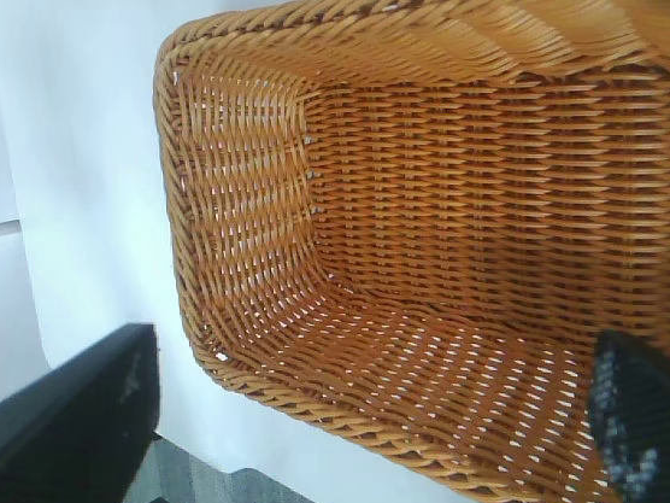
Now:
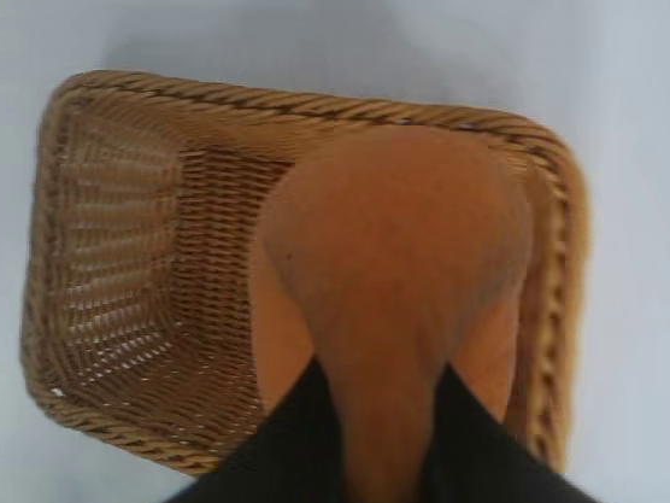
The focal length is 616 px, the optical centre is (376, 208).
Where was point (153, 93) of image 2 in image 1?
[237, 33]
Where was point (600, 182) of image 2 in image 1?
out of view
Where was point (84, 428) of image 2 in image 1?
[245, 392]
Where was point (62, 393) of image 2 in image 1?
[225, 358]
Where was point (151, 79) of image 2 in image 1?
[231, 17]
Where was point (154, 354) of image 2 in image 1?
[310, 309]
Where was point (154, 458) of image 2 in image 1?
[309, 420]
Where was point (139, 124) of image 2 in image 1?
[246, 75]
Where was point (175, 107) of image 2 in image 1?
[259, 43]
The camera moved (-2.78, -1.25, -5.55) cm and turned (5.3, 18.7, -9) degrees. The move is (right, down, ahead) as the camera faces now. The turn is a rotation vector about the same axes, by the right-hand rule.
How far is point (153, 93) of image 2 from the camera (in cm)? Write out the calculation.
In image 1: (237, 33)
Lens distortion: small
Without the rotation = (237, 33) rotated by (-5.3, -18.7, 9) degrees = (38, 36)
Shift in x = 38 − 153 = -115 px
Pixels from centre = 38 − 376 = -338 px
Depth = (focal length × move right − pixels from centre × move ahead) / shift = (616 × (-2.78) − (-338) × (-5.55)) / (-115) = (-1712.48 − 1875.9) / (-115) = -3588.38 / (-115) = 31.2 cm
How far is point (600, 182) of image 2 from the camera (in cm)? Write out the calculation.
In image 1: out of view, so can't triangulate
Estimated depth ≈ 31.4 cm
